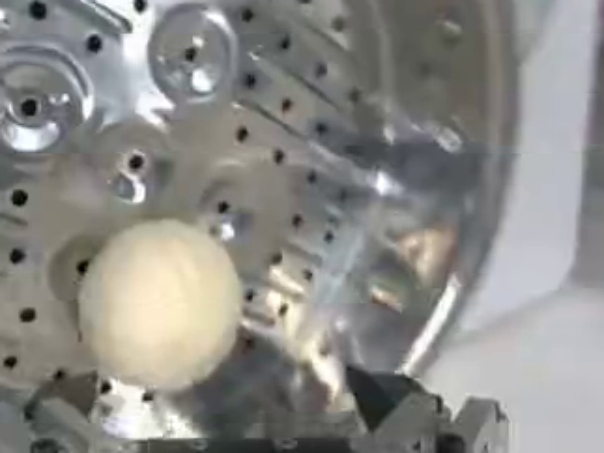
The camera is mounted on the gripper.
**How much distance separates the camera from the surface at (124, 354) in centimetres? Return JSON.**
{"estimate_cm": 23.5}

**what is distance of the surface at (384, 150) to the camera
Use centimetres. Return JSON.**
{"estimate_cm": 33.9}

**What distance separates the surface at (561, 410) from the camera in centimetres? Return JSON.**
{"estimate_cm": 57.5}

